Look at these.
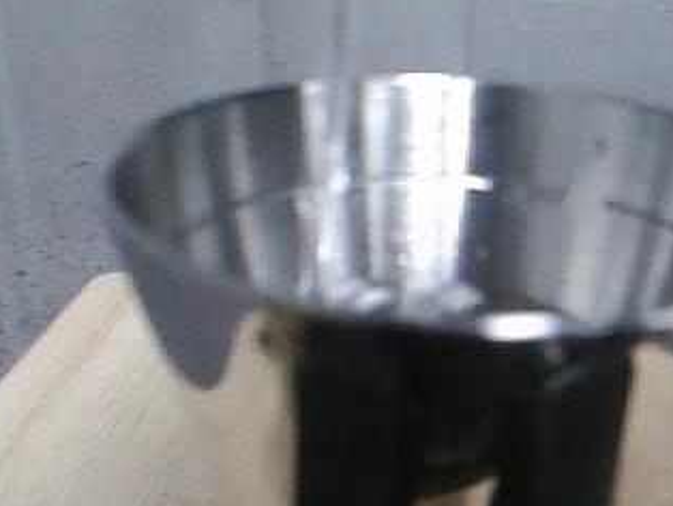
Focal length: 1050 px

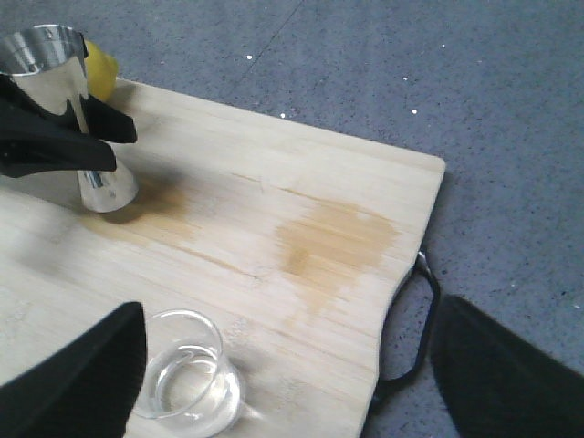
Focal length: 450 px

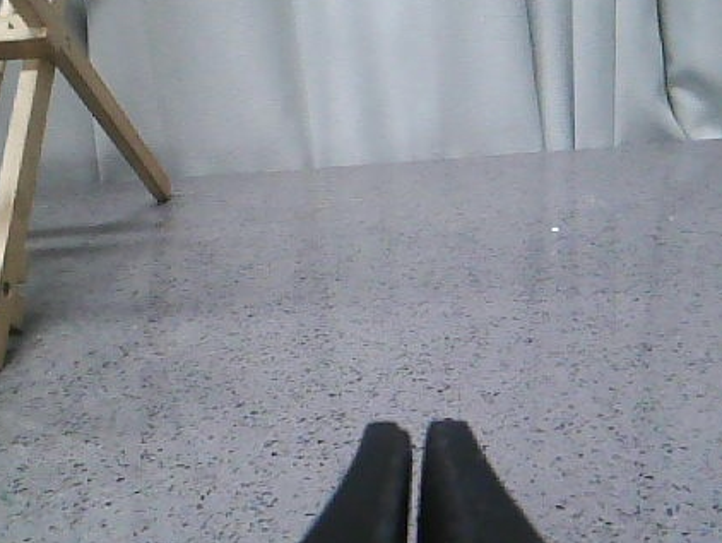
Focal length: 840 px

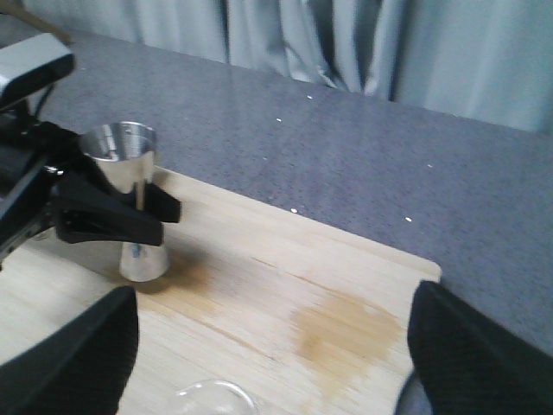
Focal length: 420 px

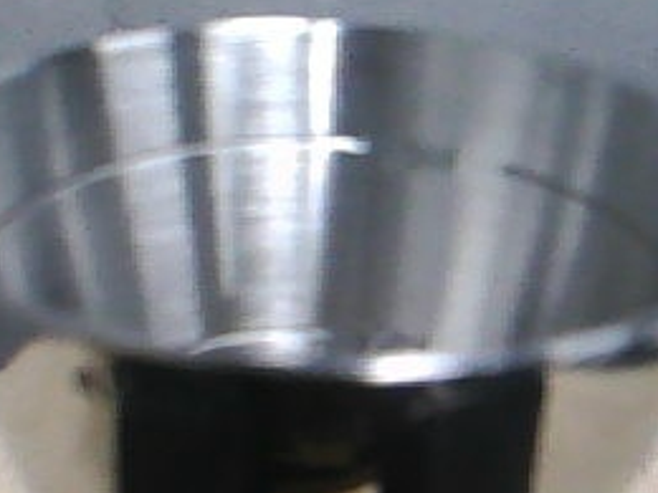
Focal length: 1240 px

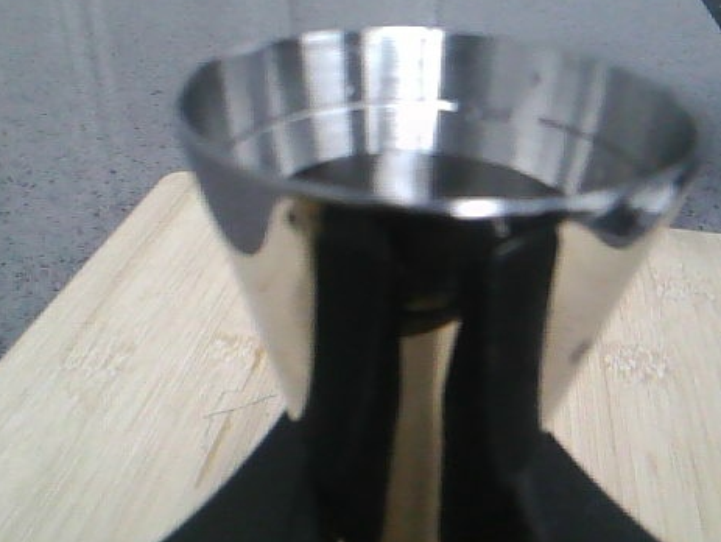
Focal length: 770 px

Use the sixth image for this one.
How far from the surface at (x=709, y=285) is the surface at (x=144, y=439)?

19.3 cm

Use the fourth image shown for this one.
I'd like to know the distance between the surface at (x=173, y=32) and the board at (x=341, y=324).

64.4 cm

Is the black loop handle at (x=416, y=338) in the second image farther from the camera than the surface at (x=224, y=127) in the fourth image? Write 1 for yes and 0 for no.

0

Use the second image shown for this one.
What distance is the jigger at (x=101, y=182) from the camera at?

30.3 cm

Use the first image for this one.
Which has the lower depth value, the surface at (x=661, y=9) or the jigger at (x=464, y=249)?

the jigger at (x=464, y=249)

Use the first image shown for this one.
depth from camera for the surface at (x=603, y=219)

13.9 cm

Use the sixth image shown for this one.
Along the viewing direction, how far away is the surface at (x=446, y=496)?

7.8 cm

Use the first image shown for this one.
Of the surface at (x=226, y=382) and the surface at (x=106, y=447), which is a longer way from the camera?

the surface at (x=106, y=447)

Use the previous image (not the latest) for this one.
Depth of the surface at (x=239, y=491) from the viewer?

6.0 cm

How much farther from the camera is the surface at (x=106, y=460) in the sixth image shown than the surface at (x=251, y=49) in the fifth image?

9.3 cm

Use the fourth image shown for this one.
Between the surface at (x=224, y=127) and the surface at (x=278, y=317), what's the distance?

32.8 cm

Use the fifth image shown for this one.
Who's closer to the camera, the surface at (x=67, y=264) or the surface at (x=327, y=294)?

the surface at (x=67, y=264)

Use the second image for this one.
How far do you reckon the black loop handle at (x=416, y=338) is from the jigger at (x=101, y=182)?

22.9 cm

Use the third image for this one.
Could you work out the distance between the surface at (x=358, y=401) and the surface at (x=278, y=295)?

12.8 cm

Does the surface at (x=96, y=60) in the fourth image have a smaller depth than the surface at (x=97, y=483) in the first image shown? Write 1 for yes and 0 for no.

0

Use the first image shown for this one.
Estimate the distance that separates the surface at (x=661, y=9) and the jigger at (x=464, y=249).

61.7 cm

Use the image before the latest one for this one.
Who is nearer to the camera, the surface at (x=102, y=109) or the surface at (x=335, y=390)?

the surface at (x=335, y=390)

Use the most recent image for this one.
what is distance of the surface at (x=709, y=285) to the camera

26.9 cm

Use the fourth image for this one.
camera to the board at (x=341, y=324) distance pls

32.1 cm

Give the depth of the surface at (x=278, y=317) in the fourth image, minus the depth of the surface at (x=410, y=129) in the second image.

-6.8 cm

